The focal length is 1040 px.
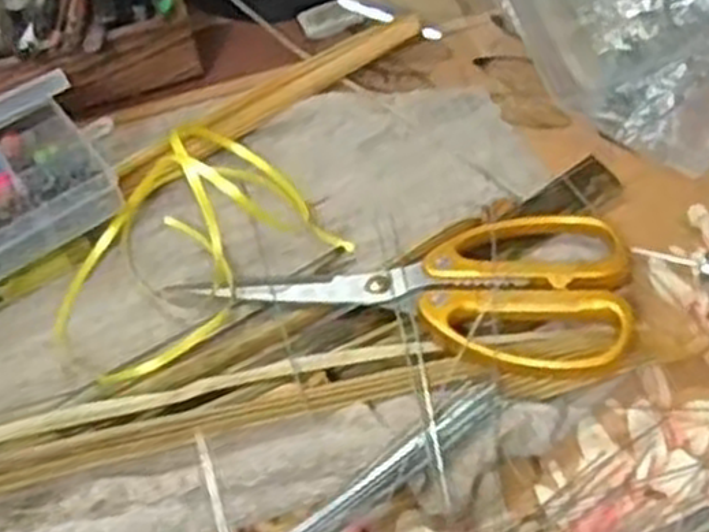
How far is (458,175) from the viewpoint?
18.25 inches

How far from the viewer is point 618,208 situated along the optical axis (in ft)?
1.478

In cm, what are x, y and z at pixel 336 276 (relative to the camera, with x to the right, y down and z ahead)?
(-0.7, 0.4, 42.6)

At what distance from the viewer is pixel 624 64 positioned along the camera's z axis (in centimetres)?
48.9

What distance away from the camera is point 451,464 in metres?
0.370

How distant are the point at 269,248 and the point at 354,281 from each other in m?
0.043

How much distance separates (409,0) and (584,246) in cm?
17.0

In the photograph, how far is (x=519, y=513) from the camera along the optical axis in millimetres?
372

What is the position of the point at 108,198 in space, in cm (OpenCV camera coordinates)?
(-10.5, -2.9, 44.2)

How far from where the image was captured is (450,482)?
36.8cm

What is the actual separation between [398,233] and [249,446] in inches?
4.77

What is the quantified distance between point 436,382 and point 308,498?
0.062 metres

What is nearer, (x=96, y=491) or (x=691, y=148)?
(x=96, y=491)

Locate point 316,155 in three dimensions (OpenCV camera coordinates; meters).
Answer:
(-0.018, -0.051, 0.479)

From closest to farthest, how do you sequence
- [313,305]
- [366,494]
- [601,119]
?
1. [366,494]
2. [313,305]
3. [601,119]

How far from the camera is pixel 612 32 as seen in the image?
49.5 centimetres

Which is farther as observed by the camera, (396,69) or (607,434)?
(396,69)

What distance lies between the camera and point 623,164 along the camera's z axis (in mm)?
462

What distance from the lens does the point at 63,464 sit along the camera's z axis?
1.224 feet

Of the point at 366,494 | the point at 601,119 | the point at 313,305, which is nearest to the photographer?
the point at 366,494

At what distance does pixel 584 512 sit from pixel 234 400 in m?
0.131

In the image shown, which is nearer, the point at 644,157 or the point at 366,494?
the point at 366,494

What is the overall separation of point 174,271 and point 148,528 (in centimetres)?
11.9
